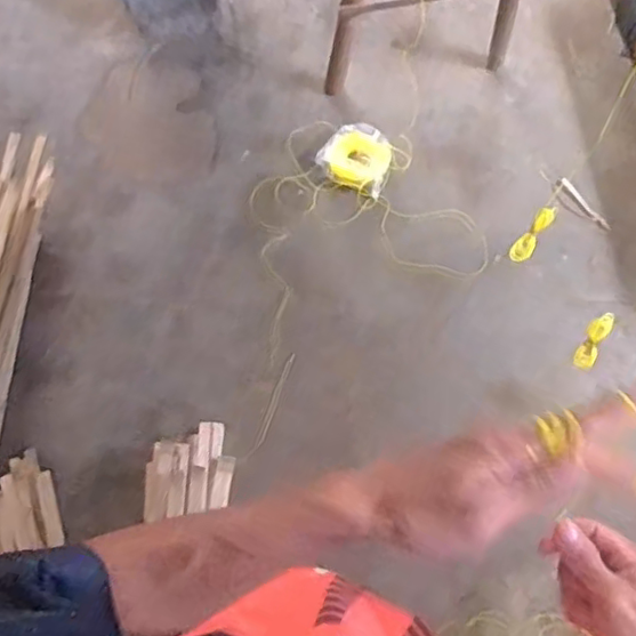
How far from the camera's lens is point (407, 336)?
1351mm

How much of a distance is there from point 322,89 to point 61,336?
0.765 meters

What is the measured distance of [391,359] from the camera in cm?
134.4

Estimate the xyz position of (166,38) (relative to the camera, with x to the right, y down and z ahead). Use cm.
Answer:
(-34.8, -64.4, 160.3)

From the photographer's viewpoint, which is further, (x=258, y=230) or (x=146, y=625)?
(x=258, y=230)

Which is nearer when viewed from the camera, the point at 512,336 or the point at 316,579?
the point at 316,579

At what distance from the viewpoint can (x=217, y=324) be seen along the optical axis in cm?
138.7

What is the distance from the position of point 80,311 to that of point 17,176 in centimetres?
28.2

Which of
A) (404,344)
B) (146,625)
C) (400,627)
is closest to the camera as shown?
(146,625)

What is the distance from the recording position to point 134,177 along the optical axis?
4.906 feet

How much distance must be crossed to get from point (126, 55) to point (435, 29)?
0.714 m

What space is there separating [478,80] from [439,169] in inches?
9.87

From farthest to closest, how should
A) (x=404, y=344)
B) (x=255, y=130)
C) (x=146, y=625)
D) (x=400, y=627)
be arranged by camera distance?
(x=255, y=130) → (x=404, y=344) → (x=400, y=627) → (x=146, y=625)

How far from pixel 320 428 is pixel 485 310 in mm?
418

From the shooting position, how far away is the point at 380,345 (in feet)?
4.438

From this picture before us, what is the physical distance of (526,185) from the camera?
1.446 metres

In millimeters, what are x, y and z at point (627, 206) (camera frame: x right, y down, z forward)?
(652, -236, 1436)

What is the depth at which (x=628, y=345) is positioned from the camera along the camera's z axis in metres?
1.353

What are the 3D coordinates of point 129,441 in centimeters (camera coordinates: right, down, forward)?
(-35.2, 23.1, 131.4)

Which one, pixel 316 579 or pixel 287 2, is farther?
pixel 287 2

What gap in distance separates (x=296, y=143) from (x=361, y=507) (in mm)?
1263

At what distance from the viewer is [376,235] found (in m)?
1.432

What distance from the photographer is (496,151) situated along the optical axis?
148.2cm
